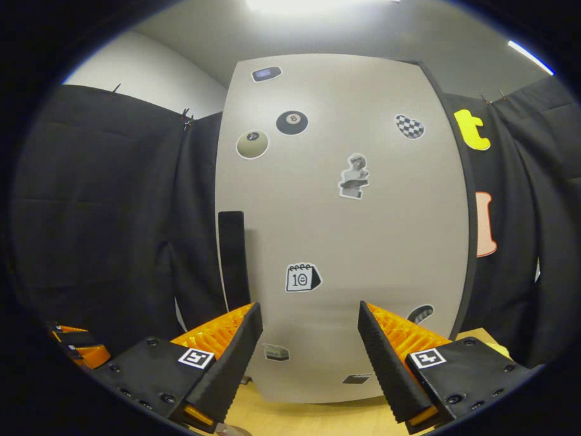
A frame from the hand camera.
Pixel (301, 341) sits 9.1 inches from the camera.
In this image, the depth of pixel (407, 332) is roughly 3.3 inches.
From the lens, pixel (406, 278) is about 8.4 inches away.
Pixel (299, 281) lies at roughly 9.2 inches from the camera.
Of pixel (240, 87) and pixel (232, 257), the lower depth value goes to pixel (232, 257).
